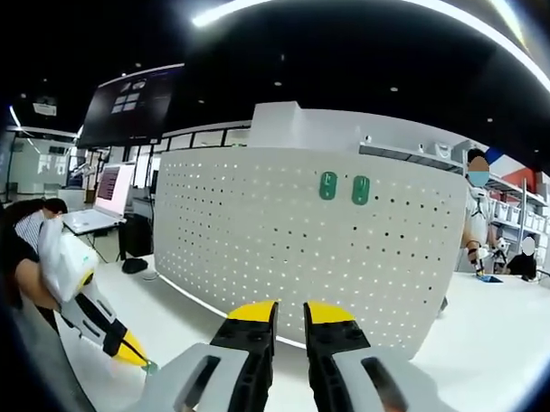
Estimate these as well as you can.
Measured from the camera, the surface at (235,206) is 36 cm away.
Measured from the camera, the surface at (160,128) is 55 cm away.
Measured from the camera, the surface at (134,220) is 208 cm away.
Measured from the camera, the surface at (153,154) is 507 cm away.
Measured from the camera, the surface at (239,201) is 35 cm away.
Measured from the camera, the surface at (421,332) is 21 cm away.
